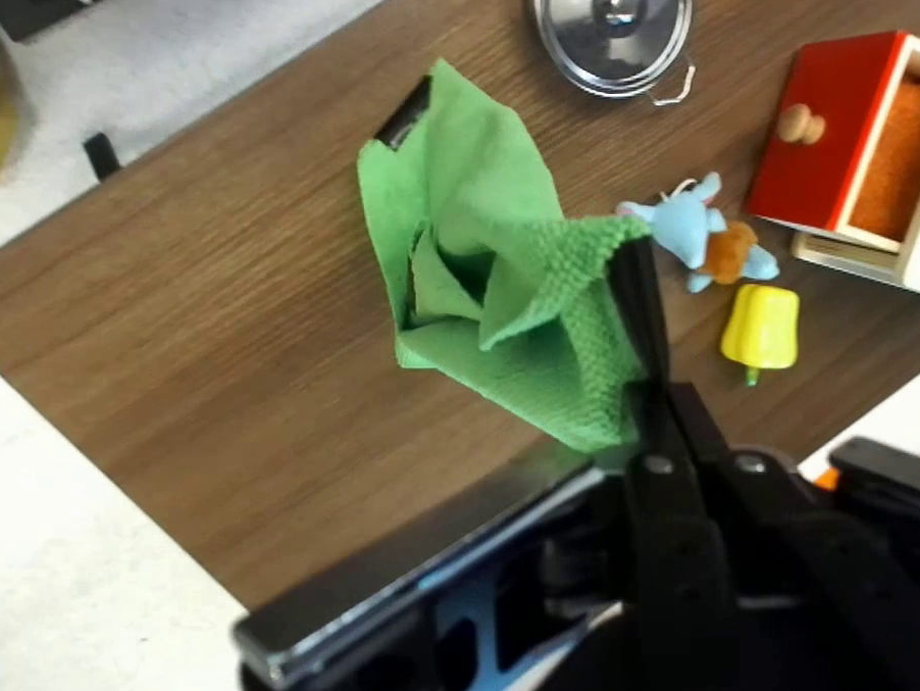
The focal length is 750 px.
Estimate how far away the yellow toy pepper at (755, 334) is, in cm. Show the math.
True size ≈ 4.8 cm
Edge pixels: (724, 334), (796, 336)
Size in the image = √((796 − 724)² + (336 − 334)²) = 72 px
Depth = focal length × true size / size in the image = 750 × 4.8 / 72 = 50.0 cm
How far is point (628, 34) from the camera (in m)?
0.42
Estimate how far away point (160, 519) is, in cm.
45.6
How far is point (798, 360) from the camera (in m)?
0.56
